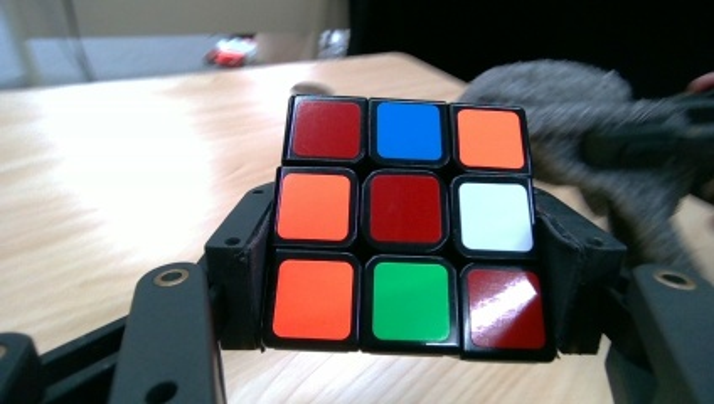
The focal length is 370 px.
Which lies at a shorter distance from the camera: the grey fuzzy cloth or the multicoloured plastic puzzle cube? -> The multicoloured plastic puzzle cube
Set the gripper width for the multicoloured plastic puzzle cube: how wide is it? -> 6 centimeters
